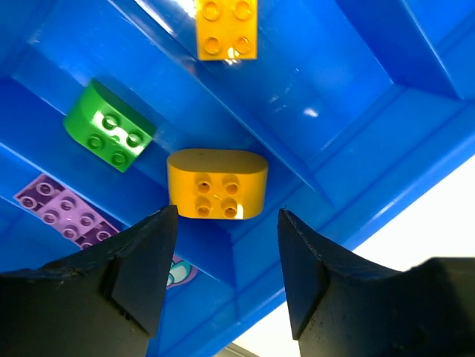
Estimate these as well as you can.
If the yellow-orange block @ (213, 184) were nudged slightly to the left from the camera's view, would the yellow-orange block @ (213, 184) and the green block @ (102, 123) end up further apart or closer together?
Answer:
closer together
Between the green block @ (102, 123) and the yellow-orange block @ (213, 184), which would max() with key set to pixel x return, the green block @ (102, 123) or the yellow-orange block @ (213, 184)?
Answer:
the yellow-orange block
